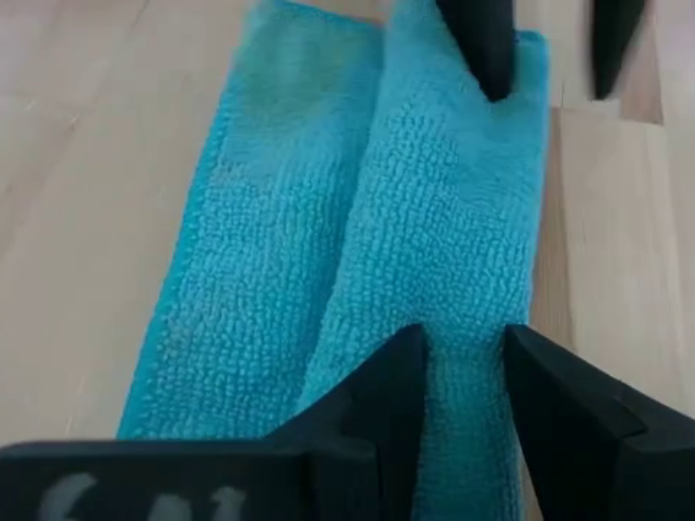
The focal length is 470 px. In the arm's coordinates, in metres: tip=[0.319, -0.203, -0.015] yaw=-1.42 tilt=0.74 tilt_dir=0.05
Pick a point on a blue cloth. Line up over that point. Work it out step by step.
Blue cloth: at (359, 226)
Going straight down, the gripper lands at: (456, 351)
Offset right in the image ≈ -0.024 m
Offset up in the image ≈ 0.033 m
Image right, in the arm's axes = (cos(yaw), sin(yaw)) = (cos(-1.42), sin(-1.42)) = (0.150, -0.989)
Image up, in the arm's axes = (-sin(yaw), cos(yaw)) = (0.989, 0.150)
Move = offset right · image right + offset up · image up = -0.024 · (0.150, -0.989) + 0.033 · (0.989, 0.150) = (0.029, 0.029) m
New position = tip + move = (0.319, -0.203) + (0.029, 0.029) = (0.348, -0.174) m
Length of the move = √(0.029² + 0.029²) = 0.041 m
Lined up before moving (within 0.02 m)? 0.041 ≥ 0.02, so no
